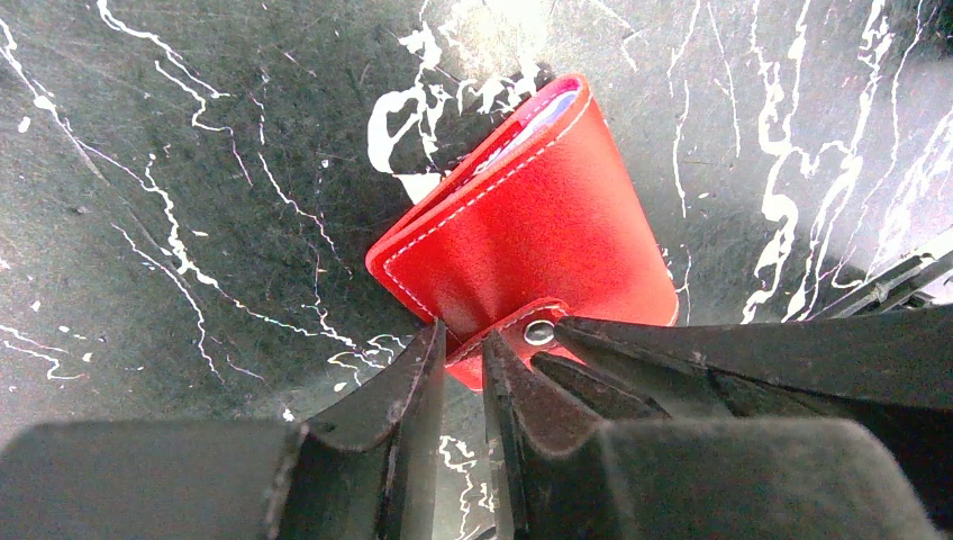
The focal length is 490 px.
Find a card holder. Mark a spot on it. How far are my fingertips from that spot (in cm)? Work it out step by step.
Where the fingertips would meet: pixel (459, 332), depth: about 14.9 cm
Card holder: pixel (524, 239), depth: about 13.2 cm
Ahead = object depth - fingertip depth = 13.2 - 14.9 = -1.7 cm
Right of the fingertips: about 1.8 cm
Down from the fingertips: about -2.7 cm
Distance = sqrt(ahead^2 + right^2 + down^2) = sqrt((-1.7)^2 + 1.8^2 + (-2.7)^2) = 3.7 cm
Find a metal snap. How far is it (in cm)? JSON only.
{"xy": [537, 334], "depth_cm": 14.9}
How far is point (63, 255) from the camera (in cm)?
10.3
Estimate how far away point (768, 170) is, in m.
0.20
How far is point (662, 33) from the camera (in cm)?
14.1
